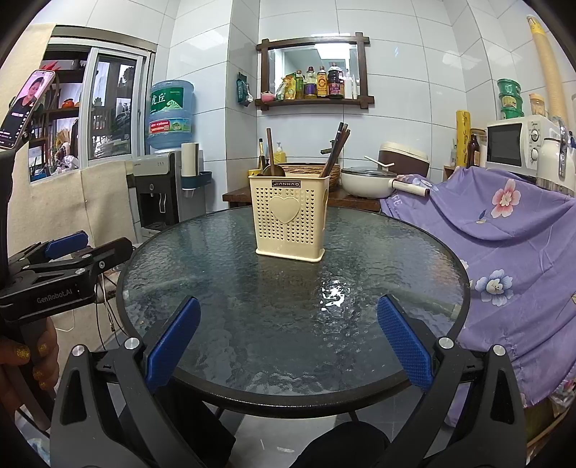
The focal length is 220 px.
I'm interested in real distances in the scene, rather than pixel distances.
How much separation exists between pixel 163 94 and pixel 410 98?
1.45 meters

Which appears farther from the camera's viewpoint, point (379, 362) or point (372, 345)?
point (372, 345)

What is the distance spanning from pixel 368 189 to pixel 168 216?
1000 mm

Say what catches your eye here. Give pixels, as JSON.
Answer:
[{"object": "wooden spoon", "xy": [271, 155]}, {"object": "microwave", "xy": [518, 144]}, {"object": "round glass table", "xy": [223, 288]}, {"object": "water dispenser", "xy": [158, 187]}, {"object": "phone", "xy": [25, 108]}, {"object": "purple flowered cloth", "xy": [511, 230]}]

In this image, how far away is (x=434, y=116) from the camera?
1.05m

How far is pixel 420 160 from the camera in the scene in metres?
1.00

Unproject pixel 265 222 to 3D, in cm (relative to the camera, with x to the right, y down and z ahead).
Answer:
(-4.2, -1.8, 42.0)

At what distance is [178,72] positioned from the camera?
3.372 ft

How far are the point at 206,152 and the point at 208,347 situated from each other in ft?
3.82

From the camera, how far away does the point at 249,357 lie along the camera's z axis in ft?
0.68

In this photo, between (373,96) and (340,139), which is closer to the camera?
(340,139)

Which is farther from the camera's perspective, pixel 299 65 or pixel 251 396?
pixel 299 65

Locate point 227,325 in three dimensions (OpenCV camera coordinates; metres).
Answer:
(-0.075, 0.118, 0.254)

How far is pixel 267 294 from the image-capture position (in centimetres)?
32.2

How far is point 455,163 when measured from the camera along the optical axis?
1.05 metres

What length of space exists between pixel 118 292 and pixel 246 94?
1231 millimetres

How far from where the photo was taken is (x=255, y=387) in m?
0.17

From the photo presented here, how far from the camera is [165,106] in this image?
878mm
